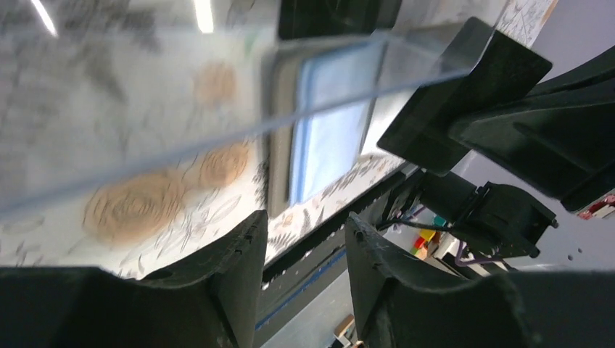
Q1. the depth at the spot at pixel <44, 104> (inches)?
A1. 3.4 inches

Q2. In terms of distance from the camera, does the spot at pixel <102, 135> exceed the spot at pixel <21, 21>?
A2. yes

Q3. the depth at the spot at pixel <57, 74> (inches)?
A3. 3.3 inches

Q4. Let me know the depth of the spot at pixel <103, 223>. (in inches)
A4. 4.7 inches

